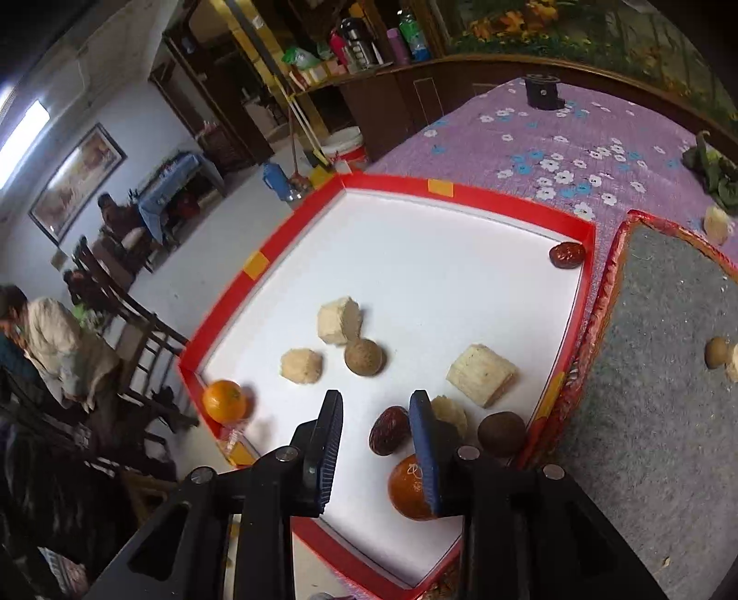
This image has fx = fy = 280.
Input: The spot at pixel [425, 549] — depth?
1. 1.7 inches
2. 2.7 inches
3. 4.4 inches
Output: 3
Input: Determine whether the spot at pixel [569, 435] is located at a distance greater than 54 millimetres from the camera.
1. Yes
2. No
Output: 1
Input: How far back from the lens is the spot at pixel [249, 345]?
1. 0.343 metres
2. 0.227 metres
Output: 2
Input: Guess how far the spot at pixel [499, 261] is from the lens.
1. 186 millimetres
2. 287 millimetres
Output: 1
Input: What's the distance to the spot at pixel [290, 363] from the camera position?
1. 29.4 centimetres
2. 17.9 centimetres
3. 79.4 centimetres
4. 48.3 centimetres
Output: 2
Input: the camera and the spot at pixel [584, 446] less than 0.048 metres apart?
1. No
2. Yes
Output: 1
